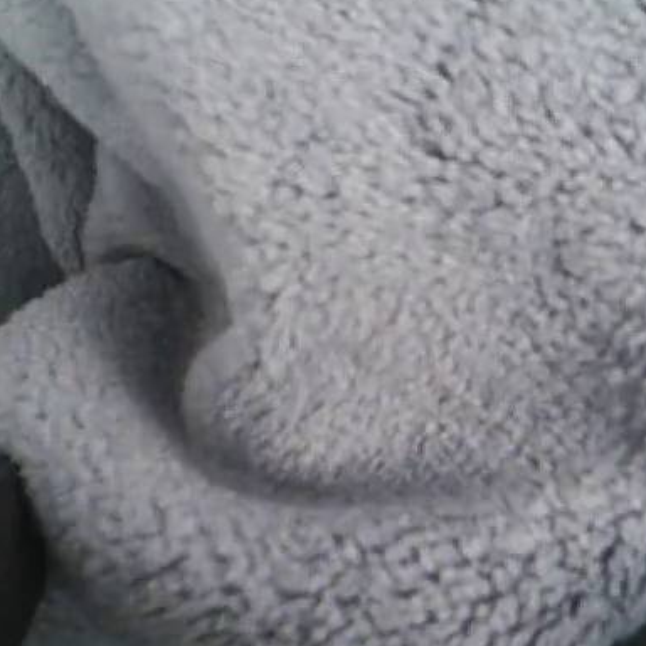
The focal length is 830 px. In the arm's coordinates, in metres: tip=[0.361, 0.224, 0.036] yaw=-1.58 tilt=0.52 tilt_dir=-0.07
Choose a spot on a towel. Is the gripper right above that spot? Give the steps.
Towel: pixel (392, 310)
Where the gripper would land: (381, 564)
Gap right in the picture ≈ -0.001 m
Gap up in the picture ≈ 0.031 m
Picture right, in the arm's axes = (cos(yaw), sin(yaw)) = (cos(-1.58), sin(-1.58)) = (-0.009, -1.000)
Picture up, in the arm's axes = (-sin(yaw), cos(yaw)) = (1.000, -0.009)
Move = gap right * picture right + gap up * picture up = -0.001 * (-0.009, -1.000) + 0.031 * (1.000, -0.009) = (0.031, 0.001) m
Target = tip + move = (0.361, 0.224) + (0.031, 0.001) = (0.392, 0.225) m
Distance to move = sqrt(0.031^2 + 0.001^2) = 0.031 m
Lined up (within 0.02 m)? 0.031 >= 0.02, so no
